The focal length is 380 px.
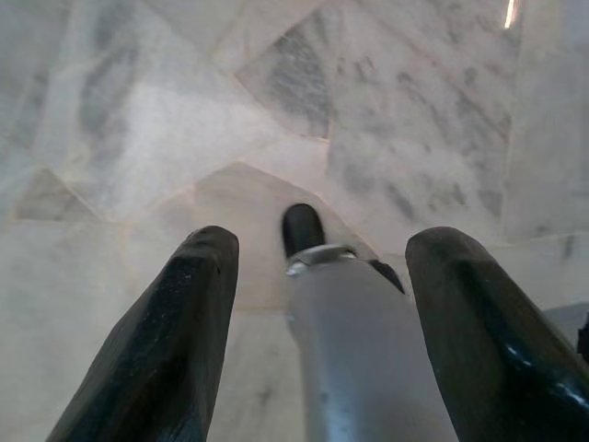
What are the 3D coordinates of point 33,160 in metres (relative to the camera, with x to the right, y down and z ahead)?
(-0.441, -0.098, 0.618)

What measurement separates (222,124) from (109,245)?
277mm

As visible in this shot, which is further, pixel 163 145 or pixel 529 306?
pixel 163 145

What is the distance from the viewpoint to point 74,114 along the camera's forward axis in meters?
0.62

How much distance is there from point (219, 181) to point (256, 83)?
17.6 centimetres

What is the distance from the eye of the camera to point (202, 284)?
68 mm

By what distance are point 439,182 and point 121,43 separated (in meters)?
0.58

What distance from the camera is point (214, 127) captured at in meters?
0.62

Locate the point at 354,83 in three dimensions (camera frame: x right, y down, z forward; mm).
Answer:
(97, -231, 629)

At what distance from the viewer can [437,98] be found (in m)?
0.64

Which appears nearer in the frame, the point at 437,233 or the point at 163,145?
the point at 437,233

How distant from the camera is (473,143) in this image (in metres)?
0.64

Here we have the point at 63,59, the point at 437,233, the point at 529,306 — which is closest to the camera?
the point at 529,306

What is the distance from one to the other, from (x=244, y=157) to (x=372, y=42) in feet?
0.95

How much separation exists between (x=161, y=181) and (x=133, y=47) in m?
0.23

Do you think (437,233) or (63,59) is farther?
(63,59)

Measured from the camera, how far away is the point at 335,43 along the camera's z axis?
0.63 m

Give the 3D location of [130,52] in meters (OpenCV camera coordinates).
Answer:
(-0.279, -0.279, 0.617)

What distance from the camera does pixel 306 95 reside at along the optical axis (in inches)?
24.66

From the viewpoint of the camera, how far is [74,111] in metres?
0.62

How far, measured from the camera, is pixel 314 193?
0.63 meters

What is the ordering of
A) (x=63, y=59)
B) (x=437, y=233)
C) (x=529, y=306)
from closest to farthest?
(x=529, y=306), (x=437, y=233), (x=63, y=59)

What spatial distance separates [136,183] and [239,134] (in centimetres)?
19.1
